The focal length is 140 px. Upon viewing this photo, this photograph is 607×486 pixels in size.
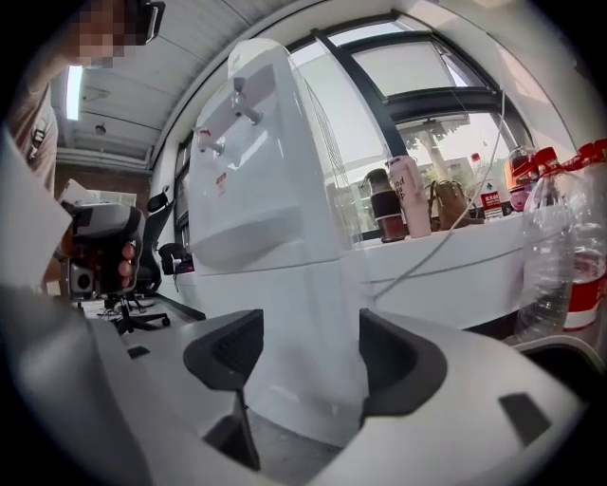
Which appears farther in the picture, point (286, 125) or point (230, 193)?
point (230, 193)

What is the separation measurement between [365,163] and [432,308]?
706 mm

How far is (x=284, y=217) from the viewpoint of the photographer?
134mm

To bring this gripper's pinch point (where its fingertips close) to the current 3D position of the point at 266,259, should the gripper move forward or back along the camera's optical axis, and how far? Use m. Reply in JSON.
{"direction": "forward", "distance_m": 0.044}

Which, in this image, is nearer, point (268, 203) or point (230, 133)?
point (268, 203)

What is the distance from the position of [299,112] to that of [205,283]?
302 millimetres

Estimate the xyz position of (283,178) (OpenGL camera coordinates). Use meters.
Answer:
(-0.030, 0.080, -0.171)

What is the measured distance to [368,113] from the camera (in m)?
0.605

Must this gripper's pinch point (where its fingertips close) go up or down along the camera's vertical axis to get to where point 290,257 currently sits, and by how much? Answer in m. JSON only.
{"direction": "up", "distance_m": 0.038}

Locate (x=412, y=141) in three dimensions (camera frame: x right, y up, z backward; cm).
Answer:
(62.3, 59.7, -63.8)

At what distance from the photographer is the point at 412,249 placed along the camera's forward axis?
316mm

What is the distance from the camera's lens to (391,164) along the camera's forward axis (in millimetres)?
393

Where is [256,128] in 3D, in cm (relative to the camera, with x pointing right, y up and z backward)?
(-8.4, 19.1, -19.8)

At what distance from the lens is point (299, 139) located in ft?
0.450

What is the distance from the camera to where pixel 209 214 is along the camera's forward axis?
0.253m

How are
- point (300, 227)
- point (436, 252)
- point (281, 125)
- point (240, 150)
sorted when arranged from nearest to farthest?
point (300, 227) → point (281, 125) → point (240, 150) → point (436, 252)

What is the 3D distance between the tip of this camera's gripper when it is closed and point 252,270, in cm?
8.3

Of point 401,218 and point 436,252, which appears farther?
point 401,218

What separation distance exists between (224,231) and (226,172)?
16.5cm

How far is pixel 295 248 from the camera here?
138mm

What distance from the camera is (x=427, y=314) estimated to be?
299 millimetres

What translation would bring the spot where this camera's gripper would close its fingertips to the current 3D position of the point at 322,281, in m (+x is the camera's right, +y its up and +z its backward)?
(0.022, 0.016, -0.026)

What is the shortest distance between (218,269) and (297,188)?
16.0 centimetres

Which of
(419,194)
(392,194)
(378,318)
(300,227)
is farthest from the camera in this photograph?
(392,194)

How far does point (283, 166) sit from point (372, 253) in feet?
1.021

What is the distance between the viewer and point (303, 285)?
0.462 feet

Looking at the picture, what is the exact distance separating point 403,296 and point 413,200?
27.5 cm
